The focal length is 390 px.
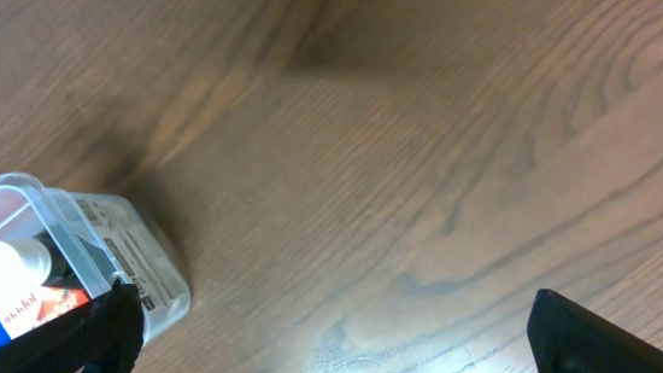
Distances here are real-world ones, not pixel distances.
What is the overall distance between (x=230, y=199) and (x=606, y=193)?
27.3 centimetres

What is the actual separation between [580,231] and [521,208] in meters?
0.043

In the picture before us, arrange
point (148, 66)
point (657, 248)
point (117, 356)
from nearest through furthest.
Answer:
point (117, 356) → point (657, 248) → point (148, 66)

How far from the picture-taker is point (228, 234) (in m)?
0.303

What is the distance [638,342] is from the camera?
0.224ft

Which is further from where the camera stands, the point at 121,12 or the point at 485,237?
the point at 121,12

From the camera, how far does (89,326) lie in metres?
0.077

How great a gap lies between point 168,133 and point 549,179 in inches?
11.37

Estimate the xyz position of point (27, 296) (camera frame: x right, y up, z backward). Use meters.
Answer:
(-0.214, -0.077, -0.277)

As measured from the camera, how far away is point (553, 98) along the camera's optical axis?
27.5cm

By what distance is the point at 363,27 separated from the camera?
0.958ft

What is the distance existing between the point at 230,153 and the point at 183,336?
0.480 ft

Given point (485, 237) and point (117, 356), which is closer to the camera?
point (117, 356)

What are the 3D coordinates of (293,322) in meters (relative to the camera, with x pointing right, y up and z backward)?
(-0.028, -0.102, -0.297)

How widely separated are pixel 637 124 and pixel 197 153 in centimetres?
32.2

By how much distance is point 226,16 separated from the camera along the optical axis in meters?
0.305

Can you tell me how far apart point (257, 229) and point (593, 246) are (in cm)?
24.2

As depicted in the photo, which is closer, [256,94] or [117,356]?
[117,356]

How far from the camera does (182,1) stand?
0.309 metres

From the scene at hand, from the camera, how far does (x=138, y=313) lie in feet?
0.315

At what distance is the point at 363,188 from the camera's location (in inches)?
11.46

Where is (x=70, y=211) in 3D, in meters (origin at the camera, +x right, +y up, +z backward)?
(-0.157, -0.015, -0.236)

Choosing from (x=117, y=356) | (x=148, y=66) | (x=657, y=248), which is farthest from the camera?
(x=148, y=66)
